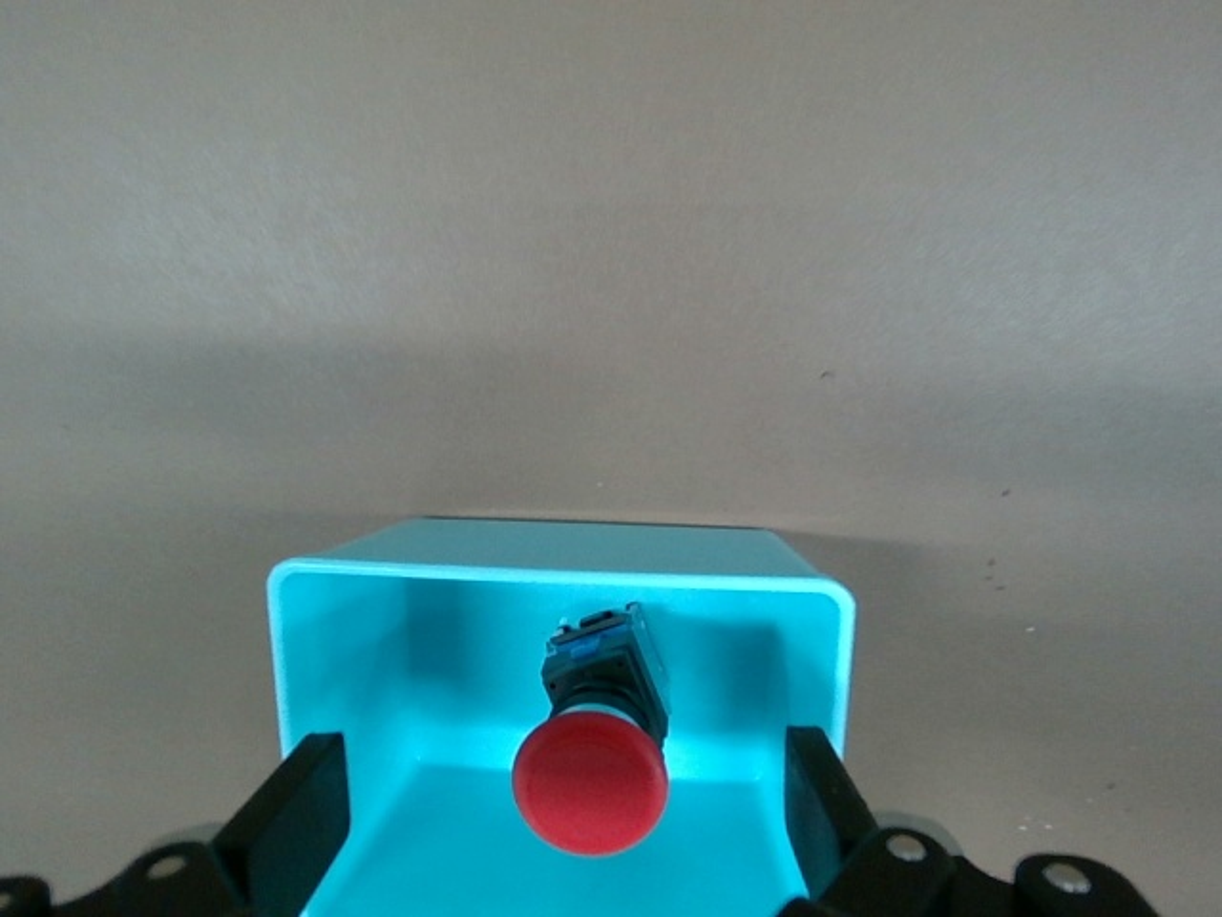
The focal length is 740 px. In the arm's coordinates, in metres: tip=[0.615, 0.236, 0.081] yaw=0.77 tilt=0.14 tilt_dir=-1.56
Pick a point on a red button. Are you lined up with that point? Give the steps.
Red button: at (592, 784)
Where the gripper would land: (581, 707)
Offset right in the image ≈ 0.004 m
Offset up in the image ≈ -0.016 m
Image right, in the arm's axes = (cos(yaw), sin(yaw)) = (cos(0.77), sin(0.77)) = (0.718, 0.696)
Image up, in the arm's axes = (-sin(yaw), cos(yaw)) = (-0.696, 0.718)
Move = offset right × image right + offset up × image up = 0.004 × (0.718, 0.696) + (-0.016) × (-0.696, 0.718) = (0.014, -0.009) m
Target = tip + move = (0.615, 0.236) + (0.014, -0.009) = (0.629, 0.227) m
Distance to move = √(0.014² + (-0.009)²) = 0.017 m
Lined up (within 0.02 m)? 0.017 < 0.02, so yes
